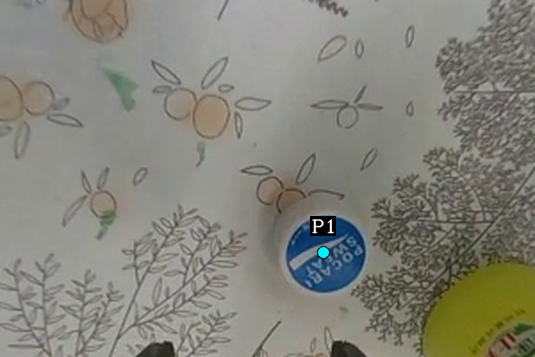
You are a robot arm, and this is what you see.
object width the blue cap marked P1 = 1.0 inches
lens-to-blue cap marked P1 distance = 8.4 inches
